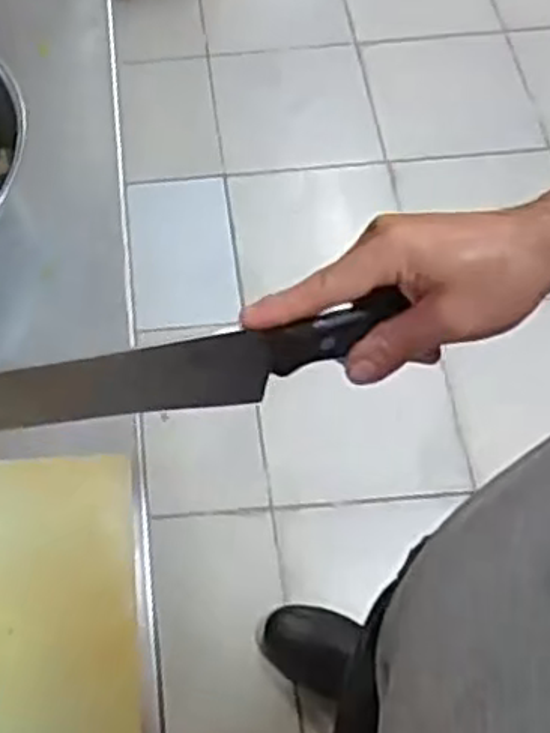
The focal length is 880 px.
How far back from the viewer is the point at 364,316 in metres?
0.433

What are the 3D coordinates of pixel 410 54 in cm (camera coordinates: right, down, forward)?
(29.7, -67.9, 189.0)

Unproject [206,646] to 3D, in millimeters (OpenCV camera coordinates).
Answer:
(-102, 379, 1322)

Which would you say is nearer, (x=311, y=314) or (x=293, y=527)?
(x=311, y=314)

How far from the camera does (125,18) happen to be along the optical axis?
173.0 centimetres

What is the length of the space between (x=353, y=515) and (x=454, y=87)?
1.000 m

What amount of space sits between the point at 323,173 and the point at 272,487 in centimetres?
61.4

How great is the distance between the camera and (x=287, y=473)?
4.632 feet

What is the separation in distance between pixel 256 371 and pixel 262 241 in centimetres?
128.4

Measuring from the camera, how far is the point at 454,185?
1.788 meters

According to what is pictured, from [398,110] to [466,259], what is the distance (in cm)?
158.9

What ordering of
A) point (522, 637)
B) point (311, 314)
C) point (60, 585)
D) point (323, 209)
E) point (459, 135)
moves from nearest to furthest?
point (522, 637)
point (311, 314)
point (60, 585)
point (323, 209)
point (459, 135)

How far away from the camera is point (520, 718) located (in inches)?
12.69

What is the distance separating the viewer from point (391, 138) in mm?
1936

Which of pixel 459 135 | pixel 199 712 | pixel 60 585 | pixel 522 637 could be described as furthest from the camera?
pixel 459 135

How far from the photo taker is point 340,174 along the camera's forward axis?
169.0cm

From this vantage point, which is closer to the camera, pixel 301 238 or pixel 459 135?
pixel 301 238

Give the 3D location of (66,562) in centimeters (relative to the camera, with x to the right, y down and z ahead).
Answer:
(-10.8, 9.8, 46.8)

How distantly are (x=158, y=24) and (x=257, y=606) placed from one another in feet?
3.764

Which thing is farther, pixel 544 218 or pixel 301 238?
pixel 301 238

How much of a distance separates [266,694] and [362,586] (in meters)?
0.205

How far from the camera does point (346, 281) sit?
41.2 centimetres

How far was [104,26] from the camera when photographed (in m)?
0.646
